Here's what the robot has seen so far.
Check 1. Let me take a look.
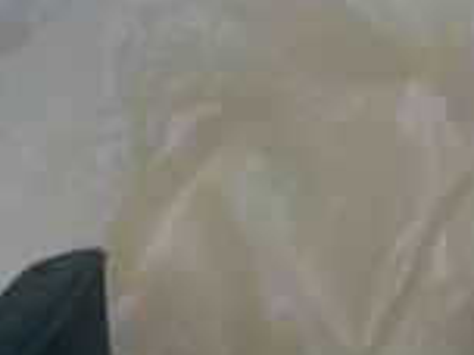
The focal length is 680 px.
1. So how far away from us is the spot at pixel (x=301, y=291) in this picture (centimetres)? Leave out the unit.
11.3
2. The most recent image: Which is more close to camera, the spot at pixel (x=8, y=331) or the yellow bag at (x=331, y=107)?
spot at pixel (x=8, y=331)
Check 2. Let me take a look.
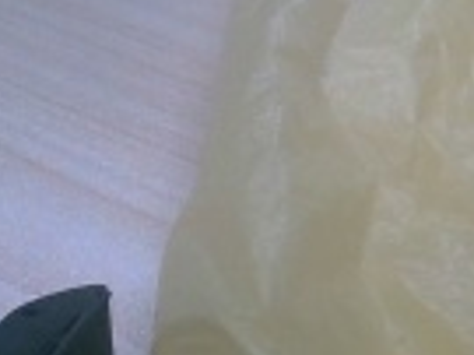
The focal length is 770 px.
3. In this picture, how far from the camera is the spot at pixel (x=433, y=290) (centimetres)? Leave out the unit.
9.3
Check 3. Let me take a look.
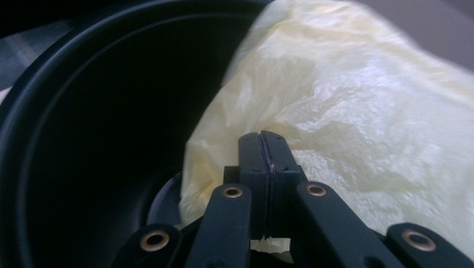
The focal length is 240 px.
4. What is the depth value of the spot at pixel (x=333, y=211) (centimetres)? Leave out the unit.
6.2
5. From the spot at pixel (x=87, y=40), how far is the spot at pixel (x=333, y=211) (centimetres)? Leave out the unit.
15.8
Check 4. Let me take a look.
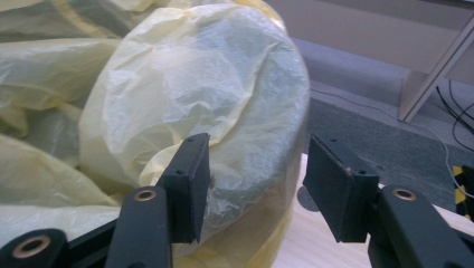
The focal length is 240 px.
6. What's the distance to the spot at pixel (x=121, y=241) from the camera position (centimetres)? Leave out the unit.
5.0
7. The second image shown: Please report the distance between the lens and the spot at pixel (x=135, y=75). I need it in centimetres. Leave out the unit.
14.7
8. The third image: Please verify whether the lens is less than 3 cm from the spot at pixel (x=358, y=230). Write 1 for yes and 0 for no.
0
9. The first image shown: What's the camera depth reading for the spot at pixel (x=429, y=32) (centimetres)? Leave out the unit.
13.7
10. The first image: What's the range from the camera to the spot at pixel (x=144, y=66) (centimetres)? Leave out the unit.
13.5
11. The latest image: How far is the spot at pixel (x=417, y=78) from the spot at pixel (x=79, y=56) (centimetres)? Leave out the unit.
177.6
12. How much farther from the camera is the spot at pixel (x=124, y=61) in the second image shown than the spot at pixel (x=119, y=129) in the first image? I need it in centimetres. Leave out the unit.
2.1
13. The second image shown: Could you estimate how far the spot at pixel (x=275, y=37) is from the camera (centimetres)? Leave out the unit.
13.0
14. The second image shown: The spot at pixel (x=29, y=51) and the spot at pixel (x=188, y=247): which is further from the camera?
spot at pixel (x=29, y=51)
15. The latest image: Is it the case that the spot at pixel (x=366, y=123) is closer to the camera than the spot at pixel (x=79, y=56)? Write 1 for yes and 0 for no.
0
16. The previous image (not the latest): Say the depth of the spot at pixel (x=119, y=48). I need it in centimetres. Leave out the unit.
16.1
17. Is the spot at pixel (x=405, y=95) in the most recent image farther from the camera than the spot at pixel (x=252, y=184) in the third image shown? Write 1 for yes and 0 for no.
1
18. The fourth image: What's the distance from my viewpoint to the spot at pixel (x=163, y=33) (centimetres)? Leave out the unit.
20.0
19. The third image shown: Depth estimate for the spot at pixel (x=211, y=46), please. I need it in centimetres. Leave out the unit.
20.6
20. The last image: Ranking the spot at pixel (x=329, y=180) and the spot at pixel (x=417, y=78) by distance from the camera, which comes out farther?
spot at pixel (x=417, y=78)
